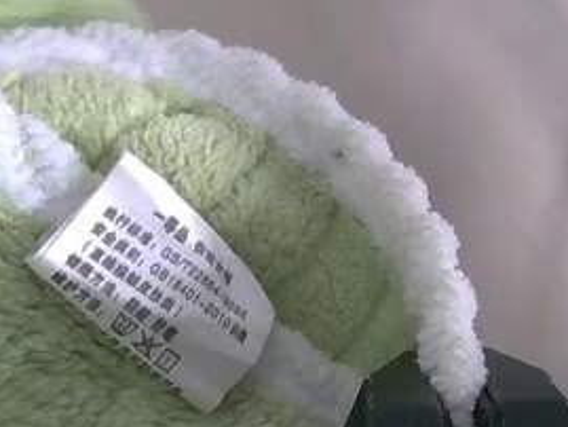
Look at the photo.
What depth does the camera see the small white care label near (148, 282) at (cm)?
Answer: 10.1
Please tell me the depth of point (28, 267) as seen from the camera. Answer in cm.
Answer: 9.7
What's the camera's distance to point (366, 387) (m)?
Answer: 0.078
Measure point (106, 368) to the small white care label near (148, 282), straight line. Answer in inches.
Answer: 0.4
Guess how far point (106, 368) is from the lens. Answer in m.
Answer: 0.099
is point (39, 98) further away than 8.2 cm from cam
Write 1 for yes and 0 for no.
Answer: 1
